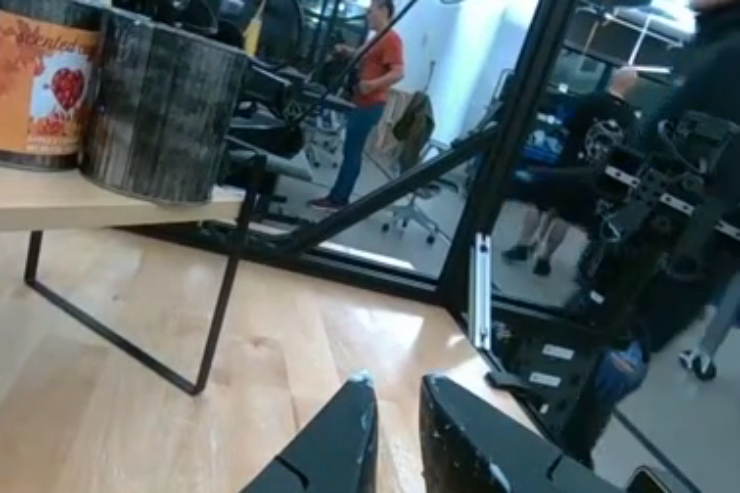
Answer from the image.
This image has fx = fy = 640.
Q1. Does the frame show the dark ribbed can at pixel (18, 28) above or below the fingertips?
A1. The dark ribbed can at pixel (18, 28) appears above the fingertips in the frame.

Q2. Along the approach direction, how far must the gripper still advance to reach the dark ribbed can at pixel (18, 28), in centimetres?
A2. Around 22.7 centimetres forward.

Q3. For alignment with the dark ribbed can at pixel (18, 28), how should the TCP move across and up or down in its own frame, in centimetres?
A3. Go 16.1 centimetres left and 7.0 centimetres up.

